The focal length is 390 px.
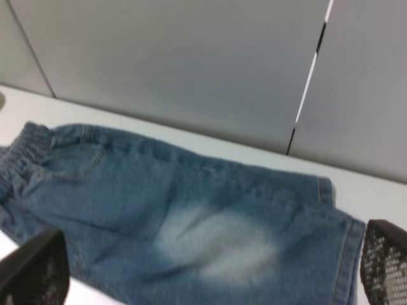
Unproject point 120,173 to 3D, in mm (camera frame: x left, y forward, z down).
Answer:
(123, 570, 31)

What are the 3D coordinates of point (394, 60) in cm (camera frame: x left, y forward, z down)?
(-20.0, 41.2, -9.7)

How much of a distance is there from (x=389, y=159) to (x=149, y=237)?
1.124 ft

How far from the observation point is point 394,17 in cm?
37.3

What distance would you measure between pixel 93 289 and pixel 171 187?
0.168 m

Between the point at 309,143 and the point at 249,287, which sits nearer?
the point at 249,287

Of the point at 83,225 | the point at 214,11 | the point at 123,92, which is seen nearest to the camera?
the point at 214,11

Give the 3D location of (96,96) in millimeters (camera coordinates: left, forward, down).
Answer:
(178, 639, -92)

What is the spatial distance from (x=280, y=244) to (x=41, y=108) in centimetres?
44.4

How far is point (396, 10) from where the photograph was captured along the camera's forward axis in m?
0.367

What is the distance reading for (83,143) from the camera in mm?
604

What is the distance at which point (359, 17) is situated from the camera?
15.14 inches

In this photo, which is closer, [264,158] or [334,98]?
[334,98]

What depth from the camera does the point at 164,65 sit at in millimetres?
528

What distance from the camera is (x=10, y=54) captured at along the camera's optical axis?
0.619 m

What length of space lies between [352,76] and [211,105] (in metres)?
0.201

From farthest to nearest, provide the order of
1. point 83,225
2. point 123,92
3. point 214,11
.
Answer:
point 123,92
point 83,225
point 214,11

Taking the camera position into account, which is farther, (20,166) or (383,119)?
(20,166)

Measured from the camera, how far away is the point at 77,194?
1.800 feet

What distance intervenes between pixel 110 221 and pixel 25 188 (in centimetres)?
12.6

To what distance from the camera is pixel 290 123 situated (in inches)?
21.53

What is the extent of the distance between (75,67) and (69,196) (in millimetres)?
198

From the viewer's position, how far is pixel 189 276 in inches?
19.03
